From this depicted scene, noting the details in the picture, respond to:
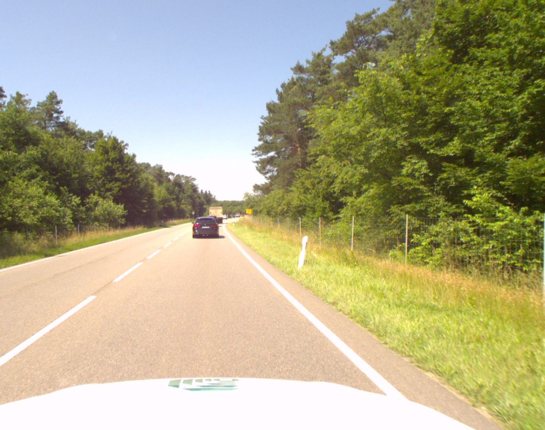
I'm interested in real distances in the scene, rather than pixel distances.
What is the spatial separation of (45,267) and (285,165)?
45.0 meters

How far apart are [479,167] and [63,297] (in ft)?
40.3

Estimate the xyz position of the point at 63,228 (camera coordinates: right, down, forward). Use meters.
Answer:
(-16.67, 1.07, 32.21)

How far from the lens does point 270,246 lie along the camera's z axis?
65.2ft

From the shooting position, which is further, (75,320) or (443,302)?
(443,302)

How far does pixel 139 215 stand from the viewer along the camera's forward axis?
6374 centimetres

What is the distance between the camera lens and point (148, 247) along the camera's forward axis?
20746mm

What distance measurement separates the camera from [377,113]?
1643cm

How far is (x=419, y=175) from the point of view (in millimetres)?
15931

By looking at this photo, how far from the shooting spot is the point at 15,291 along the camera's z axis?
27.6 ft

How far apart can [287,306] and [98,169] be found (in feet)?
174

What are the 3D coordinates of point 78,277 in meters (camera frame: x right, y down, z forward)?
(-4.97, 1.59, 10.46)

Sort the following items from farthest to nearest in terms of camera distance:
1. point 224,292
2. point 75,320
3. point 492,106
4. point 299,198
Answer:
point 299,198 → point 492,106 → point 224,292 → point 75,320

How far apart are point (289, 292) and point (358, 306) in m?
2.04

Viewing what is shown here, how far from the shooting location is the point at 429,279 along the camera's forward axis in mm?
8688

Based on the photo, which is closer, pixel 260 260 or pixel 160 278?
pixel 160 278

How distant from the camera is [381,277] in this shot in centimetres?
1035

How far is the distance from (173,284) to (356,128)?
1000 cm

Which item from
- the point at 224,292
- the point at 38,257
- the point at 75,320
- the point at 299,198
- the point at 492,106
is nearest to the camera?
the point at 75,320

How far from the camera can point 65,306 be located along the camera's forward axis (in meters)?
6.99

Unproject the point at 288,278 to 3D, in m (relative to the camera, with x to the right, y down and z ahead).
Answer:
(0.30, 1.50, 10.60)

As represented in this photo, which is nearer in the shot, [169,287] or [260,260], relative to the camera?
[169,287]

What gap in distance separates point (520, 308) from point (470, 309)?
0.69 m
